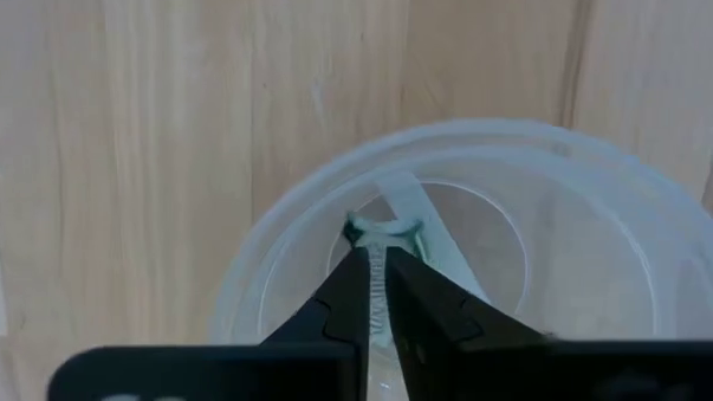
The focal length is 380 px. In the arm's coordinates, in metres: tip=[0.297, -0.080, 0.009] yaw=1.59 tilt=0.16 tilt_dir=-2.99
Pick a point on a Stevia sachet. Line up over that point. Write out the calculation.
Stevia sachet: at (409, 217)
Where the gripper would land: (370, 246)
Gap right in the image ≈ 0.012 m
Gap up in the image ≈ 0.010 m
Image right, in the arm's axes = (cos(yaw), sin(yaw)) = (cos(1.59), sin(1.59)) = (-0.019, 1.000)
Image up, in the arm's axes = (-sin(yaw), cos(yaw)) = (-1.000, -0.019)
Move = gap right · image right + gap up · image up = 0.012 · (-0.019, 1.000) + 0.010 · (-1.000, -0.019) = (-0.010, 0.012) m
Target = tip + move = (0.297, -0.080) + (-0.010, 0.012) = (0.287, -0.068) m
Length of the move = √((-0.010)² + 0.012²) = 0.016 m
Already lined up (within 0.02 m)? 0.016 < 0.02, so yes
